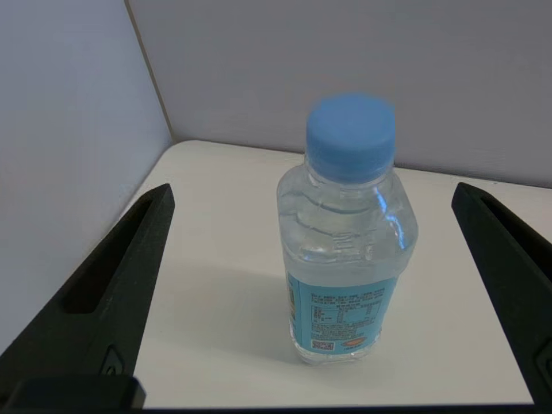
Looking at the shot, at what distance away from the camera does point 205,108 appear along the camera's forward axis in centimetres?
36.9

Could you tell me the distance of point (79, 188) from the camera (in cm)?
29.2

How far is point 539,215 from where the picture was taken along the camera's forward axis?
1.002 feet

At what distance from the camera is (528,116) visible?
0.29 metres

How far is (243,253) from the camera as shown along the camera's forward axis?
30.1 cm

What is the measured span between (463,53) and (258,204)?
200mm

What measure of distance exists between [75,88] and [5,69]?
5.3 cm

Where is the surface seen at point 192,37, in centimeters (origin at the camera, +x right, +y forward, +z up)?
(-7.0, 31.5, 14.2)

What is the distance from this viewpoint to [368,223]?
139mm

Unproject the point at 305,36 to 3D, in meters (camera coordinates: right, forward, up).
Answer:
(0.023, 0.288, 0.132)

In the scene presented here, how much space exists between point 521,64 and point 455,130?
68mm

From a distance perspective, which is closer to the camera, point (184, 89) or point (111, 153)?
point (111, 153)

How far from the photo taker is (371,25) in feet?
0.88

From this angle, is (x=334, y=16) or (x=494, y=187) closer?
(x=334, y=16)

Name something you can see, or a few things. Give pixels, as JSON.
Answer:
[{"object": "soda water", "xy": [345, 246]}]

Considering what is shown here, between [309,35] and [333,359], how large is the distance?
23.6cm

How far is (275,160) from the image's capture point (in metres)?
0.37

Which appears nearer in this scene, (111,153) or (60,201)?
(60,201)
